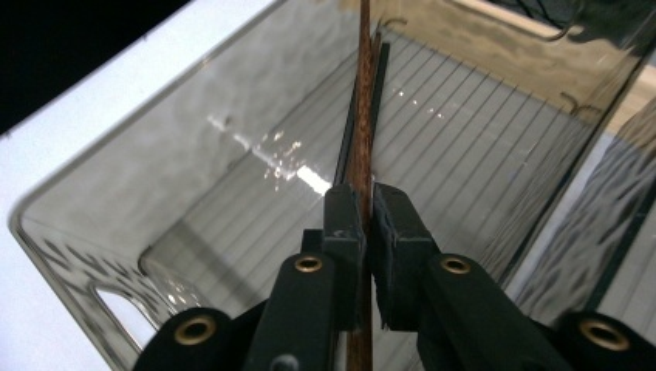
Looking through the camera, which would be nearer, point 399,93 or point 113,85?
point 399,93

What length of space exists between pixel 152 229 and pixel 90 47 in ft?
0.679

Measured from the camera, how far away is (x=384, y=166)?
20.8 cm

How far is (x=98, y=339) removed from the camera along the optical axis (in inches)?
4.13

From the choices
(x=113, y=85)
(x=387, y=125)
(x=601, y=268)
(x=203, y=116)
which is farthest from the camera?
(x=113, y=85)

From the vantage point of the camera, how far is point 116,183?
0.516 ft

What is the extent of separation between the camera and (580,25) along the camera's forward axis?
0.187 m

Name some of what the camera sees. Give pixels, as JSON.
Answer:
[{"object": "thin brown-handled utensil", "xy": [359, 116]}]

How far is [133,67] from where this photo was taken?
0.889 ft

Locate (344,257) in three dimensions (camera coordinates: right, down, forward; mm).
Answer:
(4, 16, 74)

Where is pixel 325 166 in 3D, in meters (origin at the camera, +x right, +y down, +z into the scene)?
(-0.001, -0.012, 0.210)

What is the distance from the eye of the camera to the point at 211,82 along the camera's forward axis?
0.169 m

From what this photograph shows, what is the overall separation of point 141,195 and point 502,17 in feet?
0.787

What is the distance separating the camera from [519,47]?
8.59 inches

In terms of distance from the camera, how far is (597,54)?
19.1cm

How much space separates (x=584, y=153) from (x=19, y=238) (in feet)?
0.676

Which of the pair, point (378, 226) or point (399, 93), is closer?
point (378, 226)

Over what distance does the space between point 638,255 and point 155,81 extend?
1.079 feet
